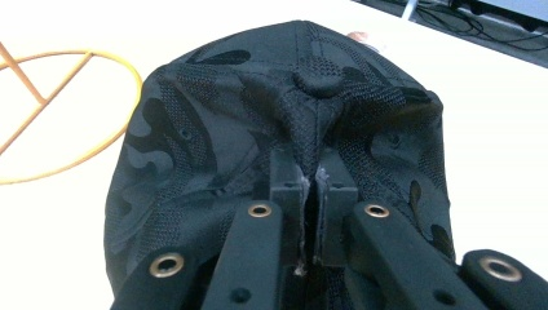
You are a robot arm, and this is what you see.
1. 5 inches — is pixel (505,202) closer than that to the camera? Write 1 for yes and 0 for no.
0
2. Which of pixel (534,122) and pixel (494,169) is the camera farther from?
pixel (534,122)
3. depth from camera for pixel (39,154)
~8.3 inches
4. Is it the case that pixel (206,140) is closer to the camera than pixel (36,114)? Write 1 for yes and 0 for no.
1
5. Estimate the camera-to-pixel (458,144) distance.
~9.5 inches
